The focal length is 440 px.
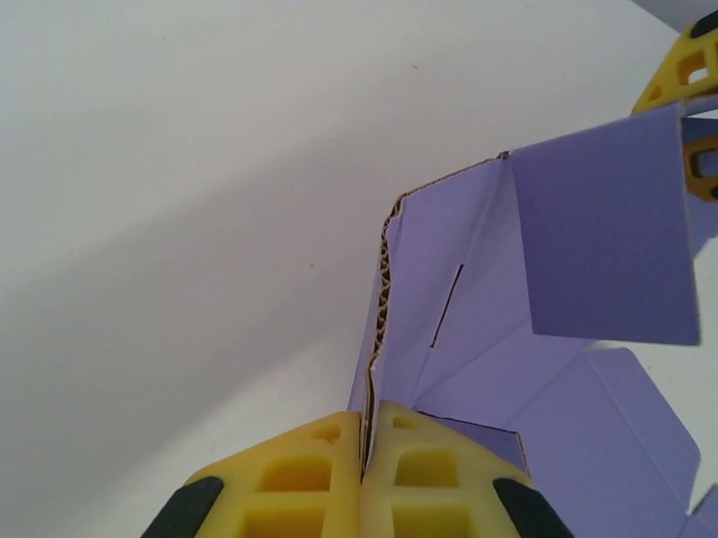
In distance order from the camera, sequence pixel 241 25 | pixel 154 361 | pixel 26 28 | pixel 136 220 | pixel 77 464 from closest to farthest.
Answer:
pixel 77 464, pixel 154 361, pixel 136 220, pixel 26 28, pixel 241 25

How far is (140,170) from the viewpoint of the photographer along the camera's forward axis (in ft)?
0.92

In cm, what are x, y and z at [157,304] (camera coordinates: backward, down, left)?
(-24.1, 1.9, 10.8)

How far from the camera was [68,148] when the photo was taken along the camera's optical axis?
0.28 meters

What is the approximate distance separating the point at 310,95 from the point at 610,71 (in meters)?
0.34

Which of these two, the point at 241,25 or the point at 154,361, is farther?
the point at 241,25

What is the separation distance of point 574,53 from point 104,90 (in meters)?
0.45

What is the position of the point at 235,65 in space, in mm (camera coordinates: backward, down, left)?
(-347, -161, 95)

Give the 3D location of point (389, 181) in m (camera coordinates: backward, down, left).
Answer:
(-0.320, -0.064, -0.025)

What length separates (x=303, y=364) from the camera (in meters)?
0.24

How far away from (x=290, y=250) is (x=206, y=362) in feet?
0.28

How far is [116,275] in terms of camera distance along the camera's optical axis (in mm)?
244

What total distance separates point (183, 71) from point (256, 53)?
63mm

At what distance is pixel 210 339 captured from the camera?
0.24 m

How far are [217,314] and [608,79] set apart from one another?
0.46m

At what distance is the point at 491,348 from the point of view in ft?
0.86

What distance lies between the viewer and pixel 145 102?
30.9 centimetres

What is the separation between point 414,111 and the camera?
0.36 metres

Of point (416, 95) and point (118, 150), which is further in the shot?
point (416, 95)

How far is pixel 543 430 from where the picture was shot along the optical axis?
25.6 centimetres

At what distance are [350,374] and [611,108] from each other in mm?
383

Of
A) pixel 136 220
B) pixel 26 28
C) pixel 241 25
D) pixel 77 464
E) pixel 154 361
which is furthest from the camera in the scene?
pixel 241 25

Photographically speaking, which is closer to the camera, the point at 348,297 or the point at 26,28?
the point at 348,297
